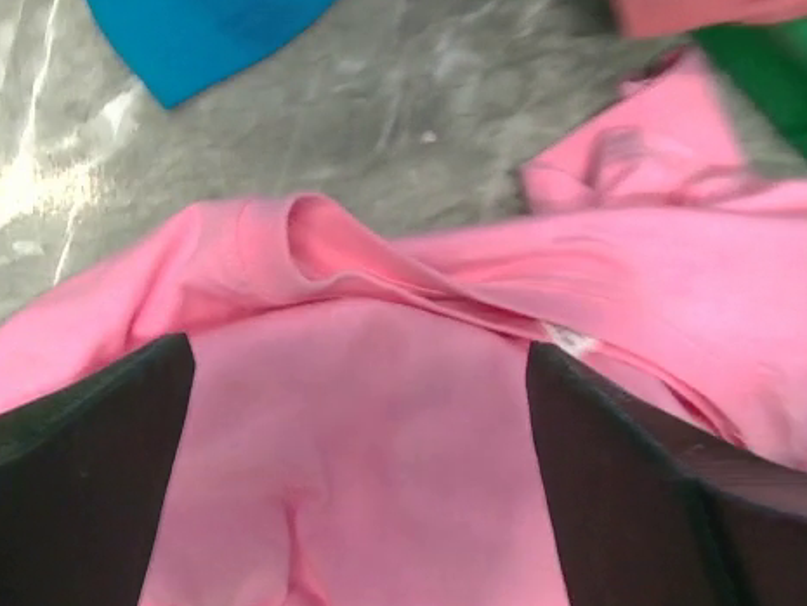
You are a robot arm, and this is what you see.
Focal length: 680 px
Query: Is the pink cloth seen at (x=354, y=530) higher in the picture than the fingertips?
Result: no
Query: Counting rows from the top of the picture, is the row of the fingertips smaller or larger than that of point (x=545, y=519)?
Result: smaller
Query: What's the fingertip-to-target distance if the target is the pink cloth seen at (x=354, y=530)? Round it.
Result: around 11 cm
